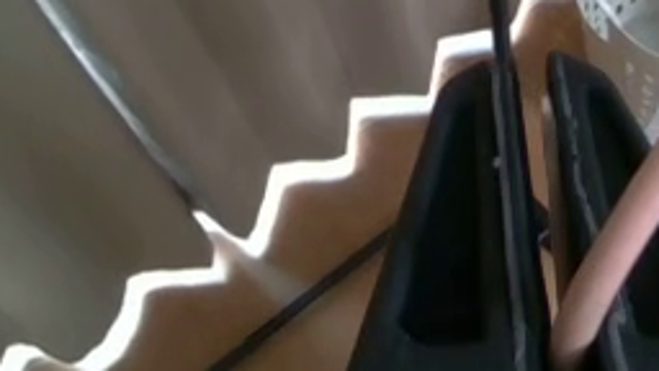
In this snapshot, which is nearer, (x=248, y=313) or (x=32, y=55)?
(x=32, y=55)

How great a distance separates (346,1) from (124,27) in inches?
13.72

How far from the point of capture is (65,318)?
4.277ft

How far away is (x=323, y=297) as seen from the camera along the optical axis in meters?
1.342

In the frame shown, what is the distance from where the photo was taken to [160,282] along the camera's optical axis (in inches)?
55.15

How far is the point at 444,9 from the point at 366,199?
34.7cm

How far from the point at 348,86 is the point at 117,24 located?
48.3cm

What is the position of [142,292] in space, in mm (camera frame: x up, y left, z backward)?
(-164, 285, -1401)

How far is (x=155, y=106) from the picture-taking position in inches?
42.91

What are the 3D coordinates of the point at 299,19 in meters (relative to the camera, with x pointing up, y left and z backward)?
(0.227, 0.037, -1.150)

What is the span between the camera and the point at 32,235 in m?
1.157

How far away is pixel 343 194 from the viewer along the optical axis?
4.684 feet

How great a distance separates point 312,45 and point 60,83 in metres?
0.356

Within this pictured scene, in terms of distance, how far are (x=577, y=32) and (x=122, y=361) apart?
3.075 ft

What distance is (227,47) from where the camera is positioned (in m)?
1.143

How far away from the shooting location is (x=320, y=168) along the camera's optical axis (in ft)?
4.718

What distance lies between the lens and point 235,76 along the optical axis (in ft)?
3.928

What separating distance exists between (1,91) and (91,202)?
249mm

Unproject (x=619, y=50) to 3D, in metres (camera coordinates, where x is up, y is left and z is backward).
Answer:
(0.182, -0.389, -1.078)
